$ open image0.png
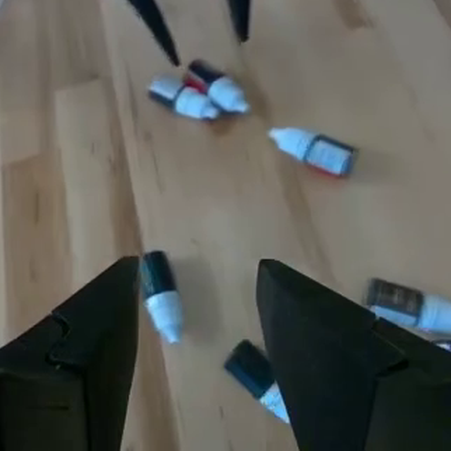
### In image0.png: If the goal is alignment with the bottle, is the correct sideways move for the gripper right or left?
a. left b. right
b.

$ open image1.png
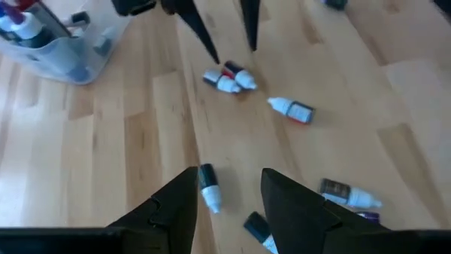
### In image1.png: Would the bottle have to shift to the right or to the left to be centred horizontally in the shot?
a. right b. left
b.

